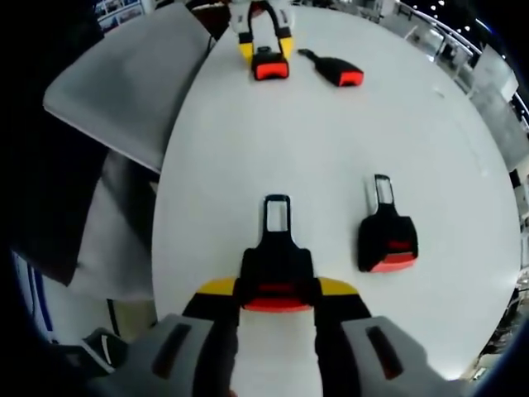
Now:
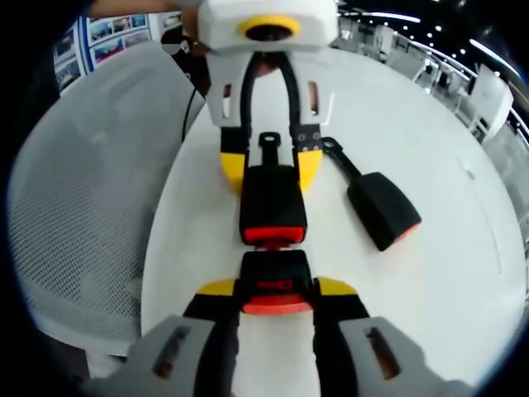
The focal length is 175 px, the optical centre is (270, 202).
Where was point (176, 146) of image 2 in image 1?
[198, 67]
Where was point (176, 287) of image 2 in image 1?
[208, 108]
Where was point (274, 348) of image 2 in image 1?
[273, 123]
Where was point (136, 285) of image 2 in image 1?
[172, 129]
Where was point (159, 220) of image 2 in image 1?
[196, 88]
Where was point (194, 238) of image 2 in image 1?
[222, 88]
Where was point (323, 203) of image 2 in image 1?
[299, 72]
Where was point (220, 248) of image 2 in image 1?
[238, 88]
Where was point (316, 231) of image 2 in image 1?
[295, 79]
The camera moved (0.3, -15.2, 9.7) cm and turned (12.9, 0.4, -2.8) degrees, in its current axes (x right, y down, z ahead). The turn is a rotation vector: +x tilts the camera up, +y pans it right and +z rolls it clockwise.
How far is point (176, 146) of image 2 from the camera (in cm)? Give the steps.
Match in image 1: (198, 67)
Lens distortion: too large to triangulate
Estimated depth ≈ 24.7 cm
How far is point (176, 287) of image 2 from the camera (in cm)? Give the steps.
Match in image 1: (208, 108)
Lens distortion: too large to triangulate
Estimated depth ≈ 12.1 cm
